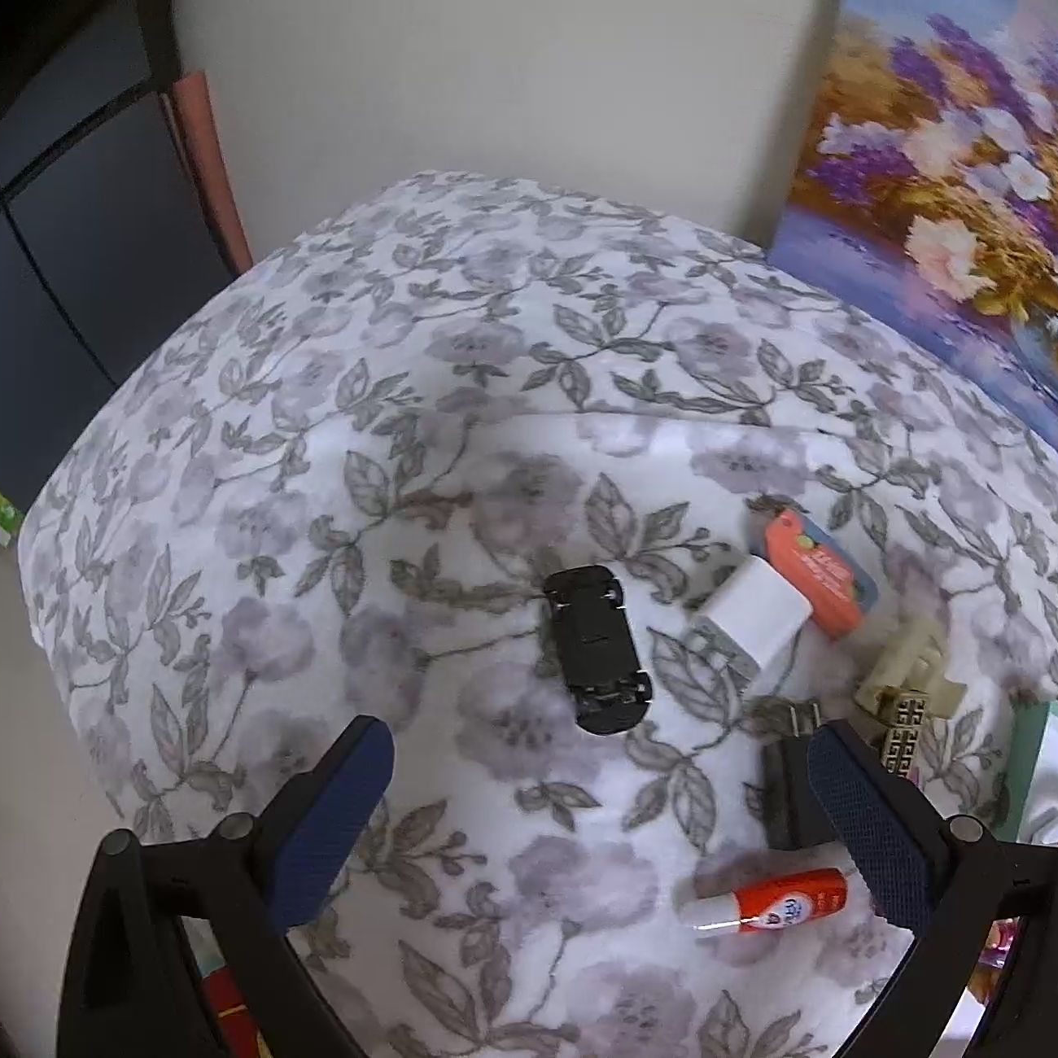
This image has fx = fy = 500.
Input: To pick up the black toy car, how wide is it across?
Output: Best guess: 0.034 metres.
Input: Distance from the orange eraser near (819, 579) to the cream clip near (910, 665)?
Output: Roughly 0.064 metres in a straight line.
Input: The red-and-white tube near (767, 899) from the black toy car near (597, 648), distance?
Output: Around 0.136 metres, point to point.
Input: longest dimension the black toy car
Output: I'd guess 0.074 metres.
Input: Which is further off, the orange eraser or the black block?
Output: The orange eraser is more distant.
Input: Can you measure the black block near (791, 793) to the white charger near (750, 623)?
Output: Straight line: 0.078 metres.
